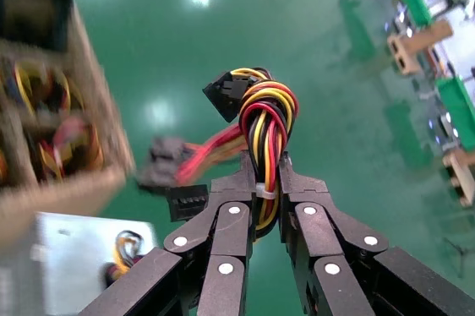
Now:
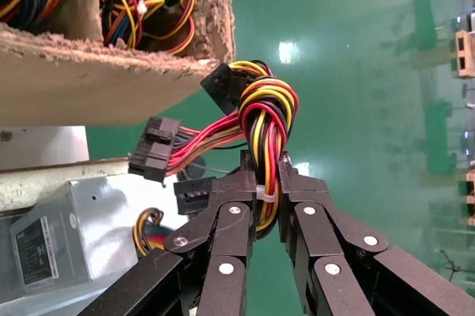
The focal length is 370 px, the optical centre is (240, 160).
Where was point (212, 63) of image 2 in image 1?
[118, 169]
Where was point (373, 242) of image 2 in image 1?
on the gripper
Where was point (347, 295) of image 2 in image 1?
on the gripper
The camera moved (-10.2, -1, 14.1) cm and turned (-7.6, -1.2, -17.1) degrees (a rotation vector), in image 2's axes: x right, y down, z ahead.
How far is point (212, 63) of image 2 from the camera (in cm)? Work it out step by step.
Match in image 1: (118, 169)
Lens distortion: small
Corrected for the turn = (118, 169) rotated by (7.6, 1.2, 17.1) degrees = (135, 85)
Shift in x = 135 − 212 = -77 px
Pixels from centre = 135 − 240 = -105 px
Depth = (focal length × move right − pixels from centre × move ahead) ÷ shift = (370 × (-10.2) − (-105) × 14.1) ÷ (-77) = (-3774 − (-1480.5)) ÷ (-77) = -2293.5 ÷ (-77) = 29.8 cm
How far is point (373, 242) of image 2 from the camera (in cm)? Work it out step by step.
Match in image 1: it moves with the camera, so can't triangulate
Depth by eye ≈ 9.9 cm
